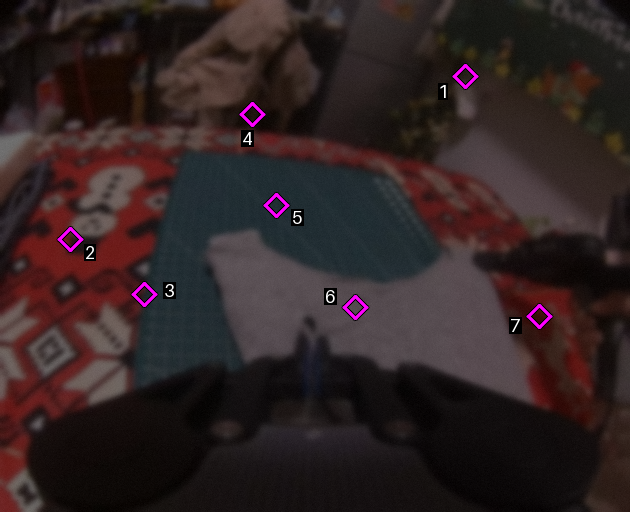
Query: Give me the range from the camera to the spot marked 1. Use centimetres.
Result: 100.8cm
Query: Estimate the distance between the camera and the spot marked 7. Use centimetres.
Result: 29.3cm
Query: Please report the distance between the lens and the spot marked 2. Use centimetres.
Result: 18.7cm
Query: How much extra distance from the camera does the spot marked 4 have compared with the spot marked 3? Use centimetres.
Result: 76.1cm
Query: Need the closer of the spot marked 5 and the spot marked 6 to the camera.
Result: the spot marked 6
